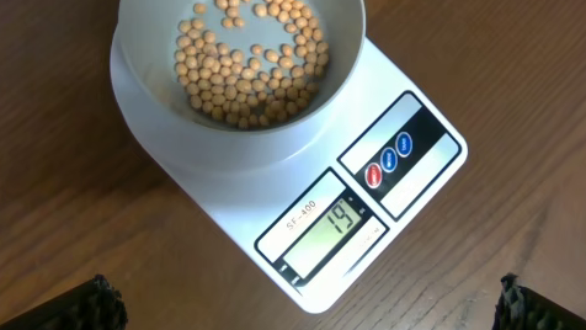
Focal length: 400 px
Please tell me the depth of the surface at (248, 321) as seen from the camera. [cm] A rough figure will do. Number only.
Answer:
25
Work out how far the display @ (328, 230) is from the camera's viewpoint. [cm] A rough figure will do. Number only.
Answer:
25
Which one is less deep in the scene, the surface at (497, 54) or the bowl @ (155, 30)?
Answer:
bowl @ (155, 30)
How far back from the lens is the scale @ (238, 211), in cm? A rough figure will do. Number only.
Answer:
24
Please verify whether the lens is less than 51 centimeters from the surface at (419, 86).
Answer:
yes
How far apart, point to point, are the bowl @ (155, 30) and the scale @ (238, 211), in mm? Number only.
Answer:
111
